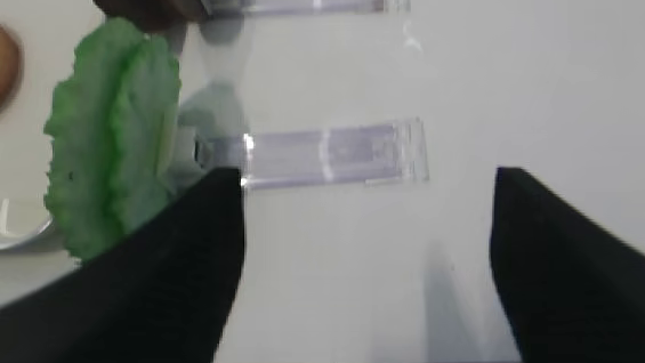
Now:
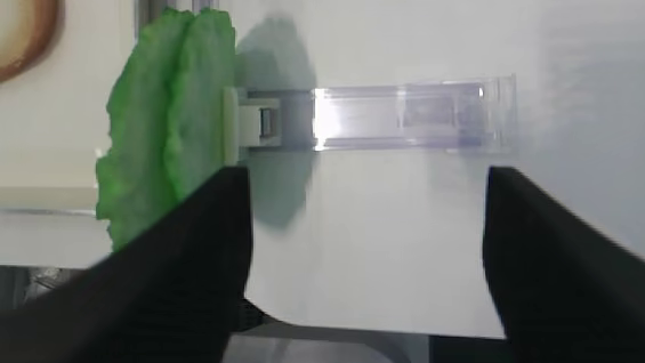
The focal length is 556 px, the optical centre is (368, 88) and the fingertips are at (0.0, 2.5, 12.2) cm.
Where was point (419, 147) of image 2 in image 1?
[340, 183]
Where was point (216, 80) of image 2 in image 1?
[161, 95]
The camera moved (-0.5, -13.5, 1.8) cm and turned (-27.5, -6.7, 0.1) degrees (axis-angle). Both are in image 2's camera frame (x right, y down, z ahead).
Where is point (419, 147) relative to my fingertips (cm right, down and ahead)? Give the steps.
Same point in image 1: (340, 183)
Lens distortion: small
Without the rotation = (340, 183) rotated by (27.5, 6.7, -0.1) degrees = (406, -91)
Shift in y = -91 − 147 = -238 px
Pixels from centre = -91 − 88 = -179 px
Depth = (focal length × move down − pixels from centre × move ahead) ÷ shift = (556 × (-13.5) − (-179) × 1.8) ÷ (-238) = (-7506 − (-322.2)) ÷ (-238) = -7183.8 ÷ (-238) = 30.2 cm
Right of the camera = (x − centre x) × depth ÷ focal length = (419 − 368) × 30.2 ÷ 556 = 2.8 cm
Down from the camera = (y − centre y) × depth ÷ focal length = (147 − 88) × 30.2 ÷ 556 = 3.2 cm
Offset = (right, down, depth) − fingertips = (2.8, 3.2, 30.2) − (0.0, 2.5, 12.2) = (2.8, 0.7, 18.0) cm
Between the fingers? no
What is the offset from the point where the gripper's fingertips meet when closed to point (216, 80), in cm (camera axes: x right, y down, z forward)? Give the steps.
Same point in image 1: (161, 95)
Lens distortion: small
Without the rotation = (161, 95) rotated by (27.5, 6.7, -0.1) degrees = (214, -187)
Shift in y = -187 − 80 = -267 px
Pixels from centre = -187 − 88 = -275 px
Depth = (focal length × move down − pixels from centre × move ahead) ÷ shift = (556 × (-13.5) − (-275) × 1.8) ÷ (-267) = (-7506 − (-495)) ÷ (-267) = -7011 ÷ (-267) = 26.3 cm
Right of the camera = (x − centre x) × depth ÷ focal length = (216 − 368) × 26.3 ÷ 556 = -7.2 cm
Down from the camera = (y − centre y) × depth ÷ focal length = (80 − 88) × 26.3 ÷ 556 = -0.4 cm
Offset = (right, down, depth) − fingertips = (-7.2, -0.4, 26.3) − (0.0, 2.5, 12.2) = (-7.2, -2.9, 14.1) cm
Between the fingers? no
